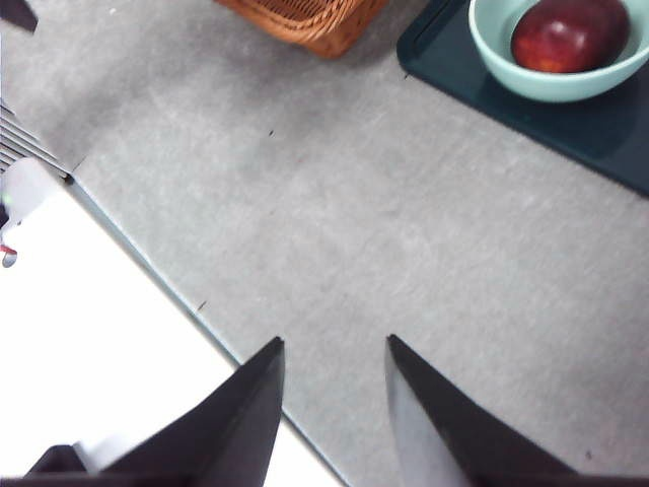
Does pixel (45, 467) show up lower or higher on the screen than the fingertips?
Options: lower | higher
lower
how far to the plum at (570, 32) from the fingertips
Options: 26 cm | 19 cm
26 cm
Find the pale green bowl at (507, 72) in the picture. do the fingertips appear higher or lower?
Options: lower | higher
lower
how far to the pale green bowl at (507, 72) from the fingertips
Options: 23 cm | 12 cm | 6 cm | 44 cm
23 cm
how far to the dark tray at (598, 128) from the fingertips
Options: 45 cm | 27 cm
27 cm
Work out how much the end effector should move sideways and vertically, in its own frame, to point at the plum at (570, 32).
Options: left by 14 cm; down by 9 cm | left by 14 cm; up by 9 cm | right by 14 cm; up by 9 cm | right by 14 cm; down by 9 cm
right by 14 cm; up by 9 cm
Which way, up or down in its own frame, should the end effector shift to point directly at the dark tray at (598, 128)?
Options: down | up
up
